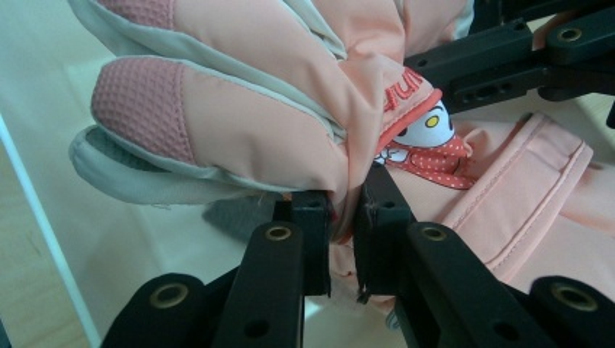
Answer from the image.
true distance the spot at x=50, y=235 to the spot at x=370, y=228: 8 inches
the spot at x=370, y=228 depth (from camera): 3 inches
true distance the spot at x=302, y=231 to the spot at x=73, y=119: 9 inches
